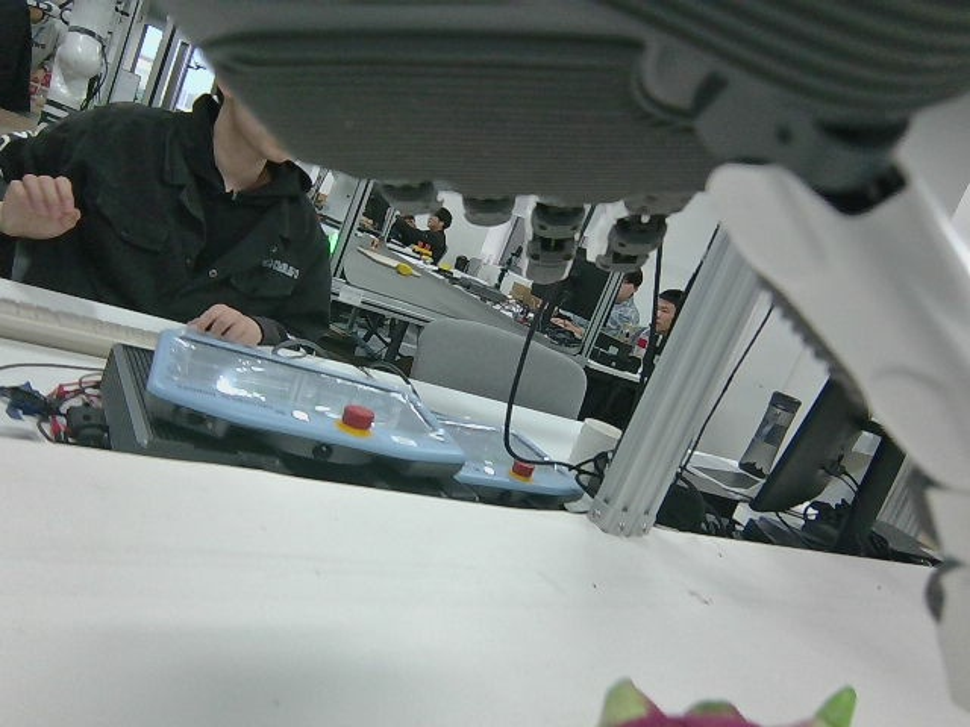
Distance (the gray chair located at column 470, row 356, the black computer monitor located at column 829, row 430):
74 centimeters
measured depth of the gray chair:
151 centimeters
